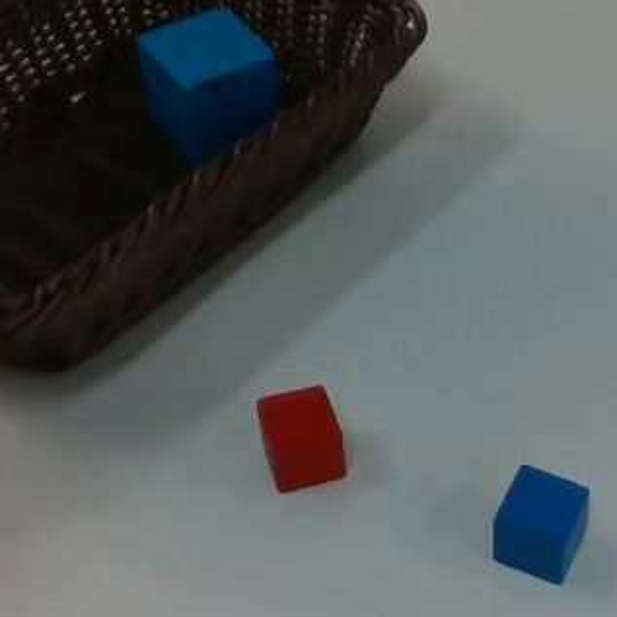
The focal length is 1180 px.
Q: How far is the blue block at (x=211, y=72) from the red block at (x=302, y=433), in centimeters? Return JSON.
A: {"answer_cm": 20.4}
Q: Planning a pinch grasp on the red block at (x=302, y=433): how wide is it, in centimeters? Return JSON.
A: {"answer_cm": 3.0}
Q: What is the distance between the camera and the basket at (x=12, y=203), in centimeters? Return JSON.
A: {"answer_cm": 58.9}
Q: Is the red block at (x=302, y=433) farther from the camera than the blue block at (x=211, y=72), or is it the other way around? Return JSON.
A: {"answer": "blue block"}
